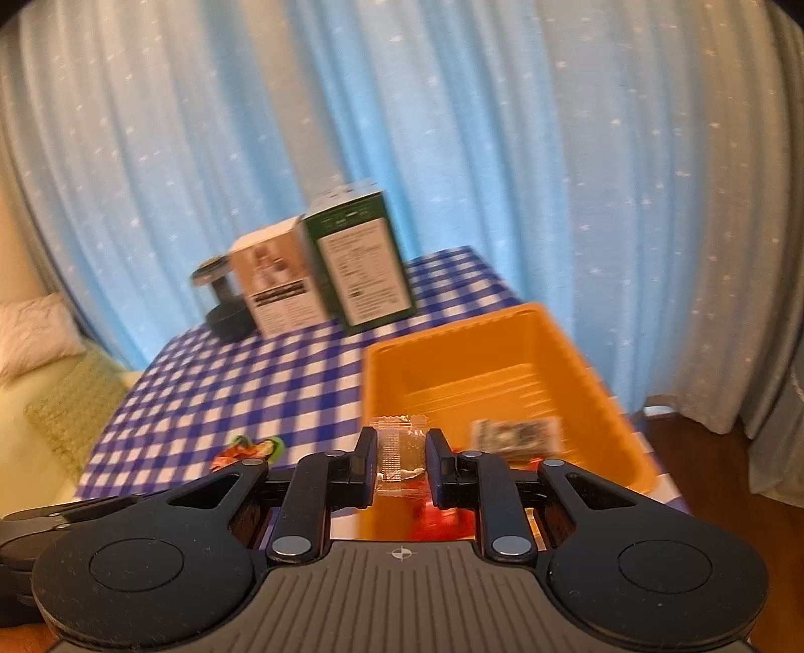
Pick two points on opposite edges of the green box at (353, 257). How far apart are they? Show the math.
True size ~ 13.0 cm
Edges: (314, 270), (397, 244)
Size in the image = sqrt((397 - 314)**2 + (270 - 244)**2) = 87 px
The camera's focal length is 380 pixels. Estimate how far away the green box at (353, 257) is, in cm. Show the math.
Distance from the camera = focal length * true size / size in the image = 380 * 13.0 / 87 = 56.8 cm
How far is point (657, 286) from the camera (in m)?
0.804
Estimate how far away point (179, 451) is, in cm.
47.2
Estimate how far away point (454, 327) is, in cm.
42.7
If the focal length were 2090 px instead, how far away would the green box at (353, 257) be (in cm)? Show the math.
Distance from the camera = focal length * true size / size in the image = 2090 * 13.0 / 87 = 312.3 cm
